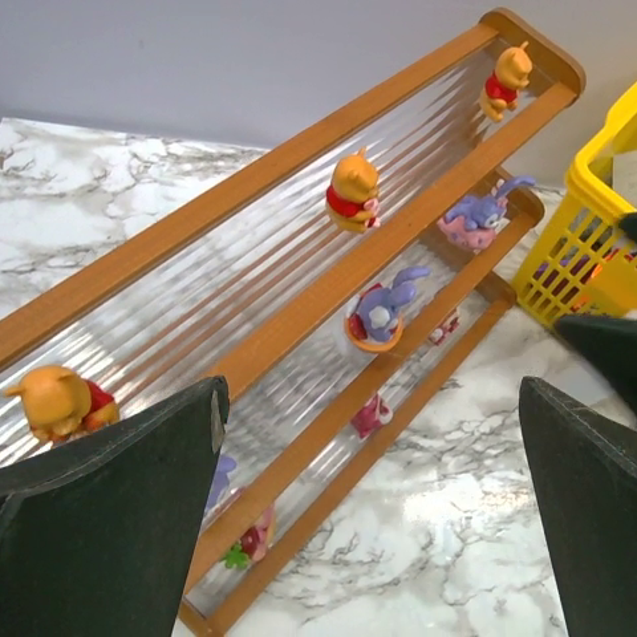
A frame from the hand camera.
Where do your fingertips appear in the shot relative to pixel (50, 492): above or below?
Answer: above
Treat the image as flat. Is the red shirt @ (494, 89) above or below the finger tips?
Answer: above
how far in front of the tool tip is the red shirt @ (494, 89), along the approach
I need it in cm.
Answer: 29.6
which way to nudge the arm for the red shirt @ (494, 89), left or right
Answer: right
